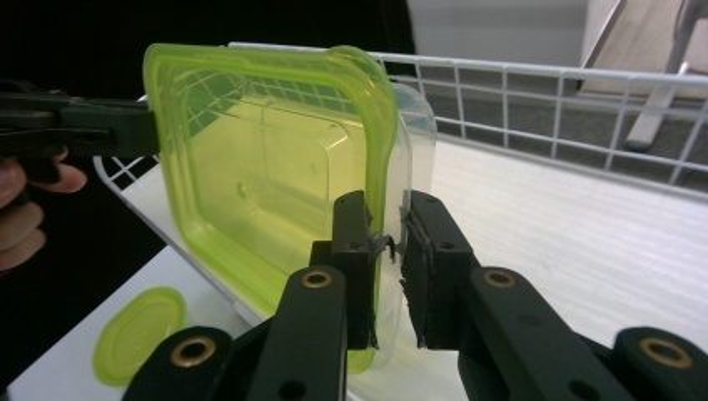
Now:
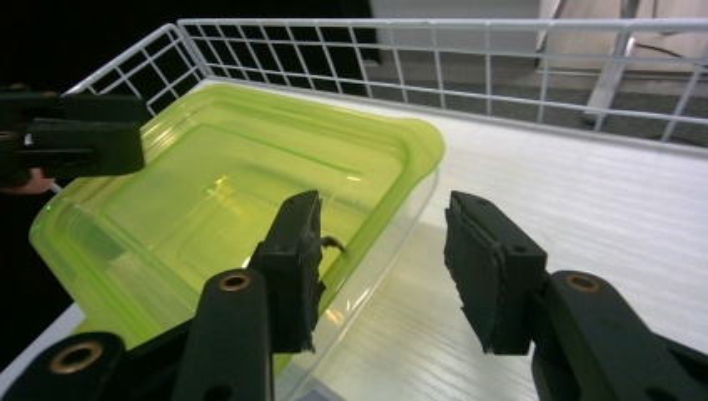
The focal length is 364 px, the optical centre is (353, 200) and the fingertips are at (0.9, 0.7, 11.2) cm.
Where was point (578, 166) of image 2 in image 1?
[584, 202]
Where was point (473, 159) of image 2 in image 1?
[486, 188]
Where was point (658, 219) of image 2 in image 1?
[654, 258]
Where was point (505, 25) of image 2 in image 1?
[521, 69]
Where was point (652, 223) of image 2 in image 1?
[647, 261]
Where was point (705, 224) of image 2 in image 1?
[699, 267]
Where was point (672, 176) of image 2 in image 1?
[673, 218]
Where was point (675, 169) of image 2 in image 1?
[677, 212]
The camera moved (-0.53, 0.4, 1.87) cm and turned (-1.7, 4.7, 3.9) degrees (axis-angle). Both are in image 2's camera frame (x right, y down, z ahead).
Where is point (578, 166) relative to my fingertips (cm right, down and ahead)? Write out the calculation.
In image 1: (584, 202)
Lens distortion: small
With the camera's turn undone = (584, 202) rotated by (1.7, -4.7, -3.9) degrees = (544, 177)
Disparity in x = 544 - 578 = -34 px
Pixels from centre = 544 - 353 = 191 px
Depth = (focal length · move right - pixels from centre · move ahead) / disparity = (364 · (-0.53) - 191 · 1.87) / (-34) = (-192.92 - 357.17) / (-34) = -550.09 / (-34) = 16.2 cm
Right of the camera = (x - centre x) · depth / focal length = (578 - 353) · 16.2 / 364 = 10.0 cm
Down from the camera = (y - centre y) · depth / focal length = (166 - 200) · 16.2 / 364 = -1.5 cm
Offset = (right, down, depth) - fingertips = (10.0, -1.5, 16.2) - (0.9, 0.7, 11.2) = (9.1, -2.2, 5.0) cm
Would the fingertips close on that exact spot? no
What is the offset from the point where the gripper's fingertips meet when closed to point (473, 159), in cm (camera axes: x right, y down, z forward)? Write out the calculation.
In image 1: (486, 188)
Lens distortion: small
With the camera's turn undone = (486, 188) rotated by (1.7, -4.7, -3.9) degrees = (452, 170)
Disparity in x = 452 - 473 = -21 px
Pixels from centre = 452 - 353 = 99 px
Depth = (focal length · move right - pixels from centre · move ahead) / disparity = (364 · (-0.53) - 99 · 1.87) / (-21) = (-192.92 - 185.13) / (-21) = -378.05 / (-21) = 18.0 cm
Right of the camera = (x - centre x) · depth / focal length = (473 - 353) · 18.0 / 364 = 5.9 cm
Down from the camera = (y - centre y) · depth / focal length = (159 - 200) · 18.0 / 364 = -2.0 cm
Offset = (right, down, depth) - fingertips = (5.9, -2.0, 18.0) - (0.9, 0.7, 11.2) = (5.0, -2.7, 6.8) cm
Would the fingertips close on that exact spot? no
